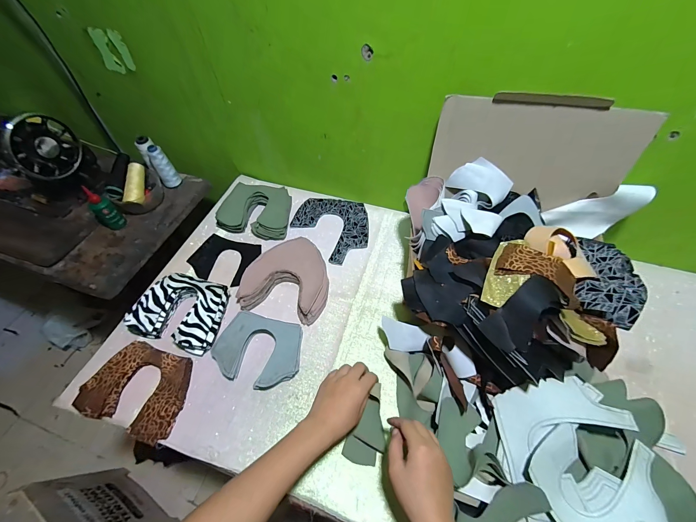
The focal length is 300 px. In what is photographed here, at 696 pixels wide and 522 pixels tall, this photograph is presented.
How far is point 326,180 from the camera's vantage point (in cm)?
74.4

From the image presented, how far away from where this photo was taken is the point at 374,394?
0.479 m

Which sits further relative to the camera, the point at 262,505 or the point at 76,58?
the point at 76,58

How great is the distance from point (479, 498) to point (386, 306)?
321 mm

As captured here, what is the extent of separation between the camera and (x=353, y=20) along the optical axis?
1.529 feet

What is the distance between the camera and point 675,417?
484 millimetres

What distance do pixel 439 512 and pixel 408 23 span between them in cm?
64.4

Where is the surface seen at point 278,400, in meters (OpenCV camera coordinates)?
(-0.118, 0.237, 0.512)

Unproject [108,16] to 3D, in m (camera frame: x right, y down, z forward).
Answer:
(-0.474, -0.483, 0.594)

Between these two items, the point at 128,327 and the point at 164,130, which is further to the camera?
the point at 164,130

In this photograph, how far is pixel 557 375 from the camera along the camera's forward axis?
1.480 ft

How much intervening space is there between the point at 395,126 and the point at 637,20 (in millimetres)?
346

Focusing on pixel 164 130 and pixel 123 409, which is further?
pixel 164 130

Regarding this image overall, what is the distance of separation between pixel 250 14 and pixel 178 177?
1.506 feet

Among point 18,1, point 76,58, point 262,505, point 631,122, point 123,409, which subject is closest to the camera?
point 262,505

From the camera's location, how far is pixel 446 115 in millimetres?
504

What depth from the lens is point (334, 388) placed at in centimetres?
43.0

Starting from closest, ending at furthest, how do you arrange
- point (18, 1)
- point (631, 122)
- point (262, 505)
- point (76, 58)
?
point (262, 505) < point (631, 122) < point (18, 1) < point (76, 58)

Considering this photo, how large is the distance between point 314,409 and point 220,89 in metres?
0.655

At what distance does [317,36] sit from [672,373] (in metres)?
0.825

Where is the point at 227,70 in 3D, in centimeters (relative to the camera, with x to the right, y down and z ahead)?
(-24.1, -38.0, 59.9)

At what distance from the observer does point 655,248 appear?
59.5cm

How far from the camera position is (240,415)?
0.501 metres
